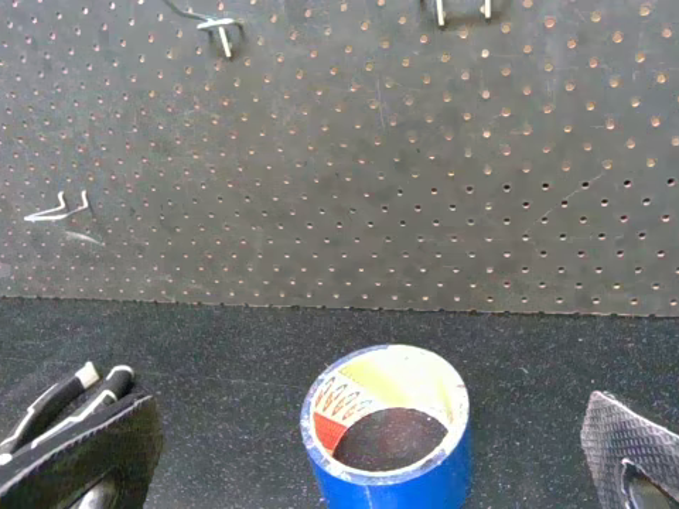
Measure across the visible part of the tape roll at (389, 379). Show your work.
Real span ≈ 8.2 cm
Edge pixels: (302, 426), (467, 426)
Span in the image = 467 - 302 = 165 px
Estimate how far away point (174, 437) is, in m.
0.307
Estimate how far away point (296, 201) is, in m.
0.378
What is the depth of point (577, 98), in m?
0.293
